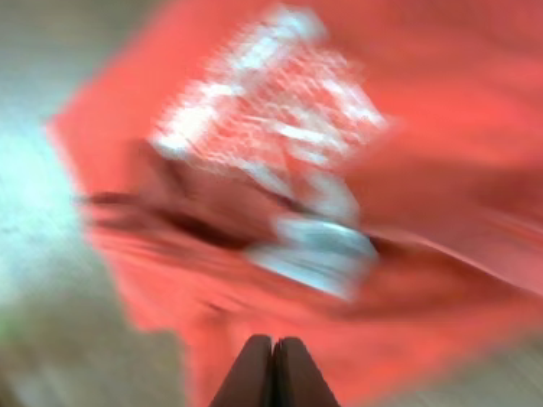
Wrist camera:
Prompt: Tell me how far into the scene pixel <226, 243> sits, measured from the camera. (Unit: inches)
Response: Somewhere near 8.3 in.

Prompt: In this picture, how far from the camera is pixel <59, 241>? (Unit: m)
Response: 0.300 m, roughly.

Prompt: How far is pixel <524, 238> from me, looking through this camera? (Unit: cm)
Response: 16.7 cm from the camera.

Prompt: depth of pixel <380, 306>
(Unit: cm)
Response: It's about 19.2 cm away.

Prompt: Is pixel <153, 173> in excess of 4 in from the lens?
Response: yes

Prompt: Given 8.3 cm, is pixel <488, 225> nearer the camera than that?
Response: no

